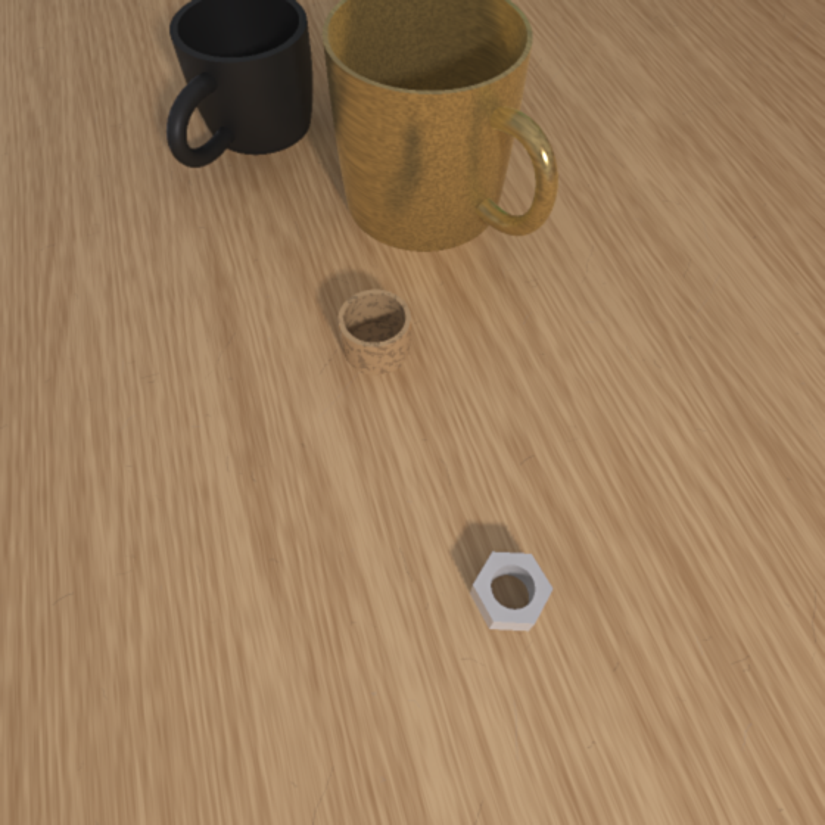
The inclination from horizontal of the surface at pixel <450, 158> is 89°.
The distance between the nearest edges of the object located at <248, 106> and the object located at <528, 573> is 254 millimetres.
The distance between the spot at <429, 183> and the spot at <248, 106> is 123 millimetres.
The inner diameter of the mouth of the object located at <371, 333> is 28 millimetres.
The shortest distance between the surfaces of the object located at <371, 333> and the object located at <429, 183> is 47 millimetres.
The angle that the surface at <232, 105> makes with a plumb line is 3°.
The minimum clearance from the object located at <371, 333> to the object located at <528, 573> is 99 millimetres.
